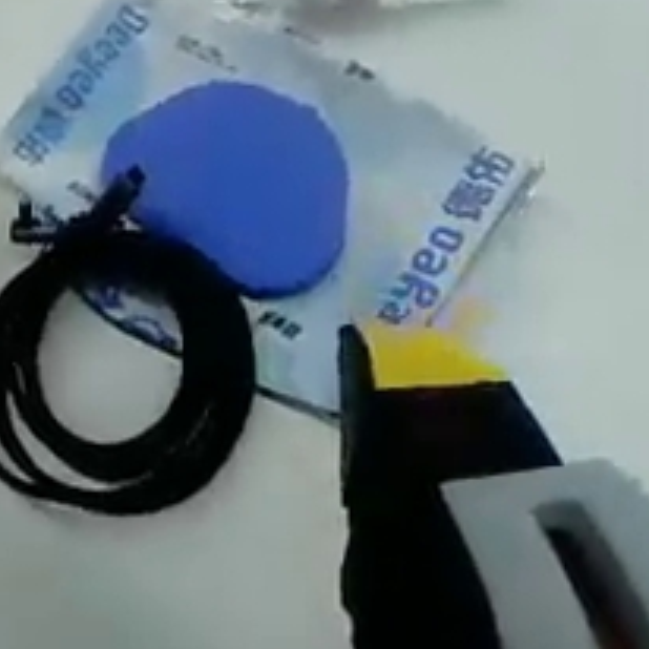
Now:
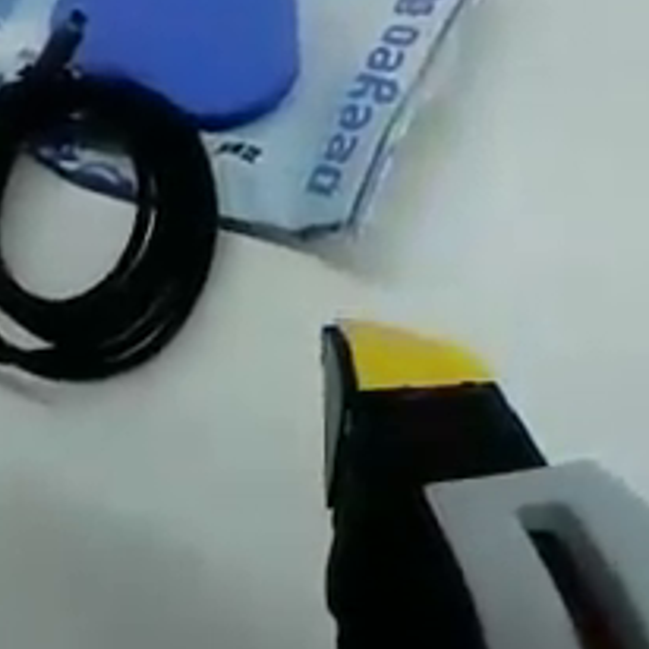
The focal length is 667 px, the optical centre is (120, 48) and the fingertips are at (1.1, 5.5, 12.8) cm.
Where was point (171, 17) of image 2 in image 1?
[225, 179]
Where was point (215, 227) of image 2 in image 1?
[252, 392]
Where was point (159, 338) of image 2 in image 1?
[191, 486]
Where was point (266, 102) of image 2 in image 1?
[309, 279]
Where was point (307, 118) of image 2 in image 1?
[348, 304]
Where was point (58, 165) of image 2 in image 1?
[103, 310]
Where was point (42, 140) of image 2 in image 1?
[88, 282]
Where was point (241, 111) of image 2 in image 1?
[284, 286]
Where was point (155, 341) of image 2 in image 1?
[188, 488]
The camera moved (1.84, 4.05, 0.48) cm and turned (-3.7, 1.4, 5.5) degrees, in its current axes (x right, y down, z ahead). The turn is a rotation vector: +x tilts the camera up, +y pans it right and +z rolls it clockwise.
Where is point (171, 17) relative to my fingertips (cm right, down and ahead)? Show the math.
Same point in image 1: (225, 179)
Lens distortion: small
Corrected for the turn = (225, 179) rotated by (3.7, -1.4, -5.5) degrees = (217, 125)
Disparity in y = 125 - 17 = 108 px
Pixels from centre = 125 - 48 = 77 px
Depth = (focal length * move down - pixels from centre * move ahead) / disparity = (667 * 4.05 - 77 * 0.48) / 108 = (2701.35 - 36.96) / 108 = 2664.39 / 108 = 24.7 cm
Right of the camera = (x - centre x) * depth / focal length = (171 - 120) * 24.7 / 667 = 1.9 cm
Down from the camera = (y - centre y) * depth / focal length = (17 - 48) * 24.7 / 667 = -1.1 cm
From the fingertips = (right, down, depth) - fingertips = (1.9, -1.1, 24.7) - (1.1, 5.5, 12.8) = (0.8, -6.6, 11.9) cm
Between the fingers? no
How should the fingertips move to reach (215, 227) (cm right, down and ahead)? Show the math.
Same point in image 1: (252, 392)
Lens distortion: too large to triangulate
Depth ~ 18.9 cm
Right of the camera ~ 2.8 cm
Down from the camera ~ 5.2 cm
From the fingertips = (right, down, depth) - fingertips = (2.8, 5.2, 18.9) - (1.1, 5.5, 12.8) = (1.7, -0.3, 6.1) cm
Between the fingers? no
